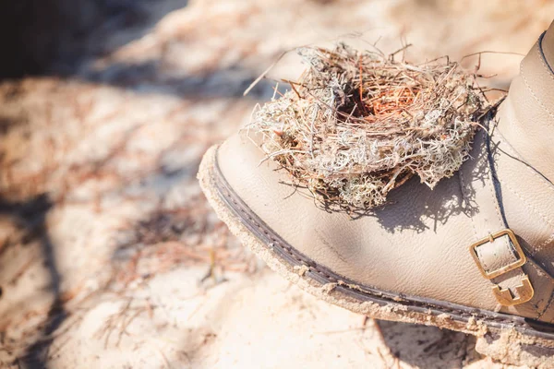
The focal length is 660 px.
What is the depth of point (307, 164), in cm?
31.1
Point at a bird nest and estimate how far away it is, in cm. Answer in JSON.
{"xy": [369, 124], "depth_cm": 31.0}
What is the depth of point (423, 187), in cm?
31.4
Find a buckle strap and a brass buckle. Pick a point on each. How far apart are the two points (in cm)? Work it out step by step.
Buckle strap: pixel (493, 232), depth ≈ 30.1 cm
Brass buckle: pixel (518, 263), depth ≈ 29.6 cm
Gap across the image ≈ 1.7 cm
Depth gap = 30.1 - 29.6 = 0.5 cm
Distance = sqrt(gap across the image^2 + depth gap^2) = sqrt(1.7^2 + 0.5^2) = 1.8 cm
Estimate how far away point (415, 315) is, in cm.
32.3
